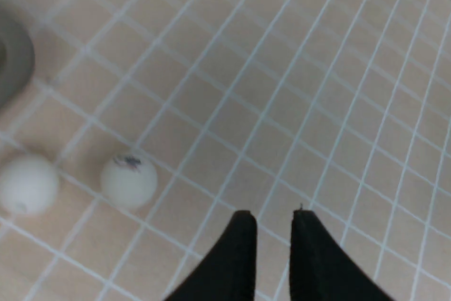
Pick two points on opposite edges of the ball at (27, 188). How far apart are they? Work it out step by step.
Physical size ≈ 4.2 cm
Edge pixels: (27, 155), (27, 215)
Apparent size = 215 - 155 = 60 px
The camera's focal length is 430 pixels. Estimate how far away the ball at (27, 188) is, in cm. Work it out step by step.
Depth = focal length · physical size / apparent size = 430 · 4.2 / 60 = 30.1 cm
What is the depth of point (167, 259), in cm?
33.5
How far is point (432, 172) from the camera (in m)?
0.477
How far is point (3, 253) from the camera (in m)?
0.297
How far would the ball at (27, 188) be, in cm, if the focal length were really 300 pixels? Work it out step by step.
Depth = focal length · physical size / apparent size = 300 · 4.2 / 60 = 21.0 cm
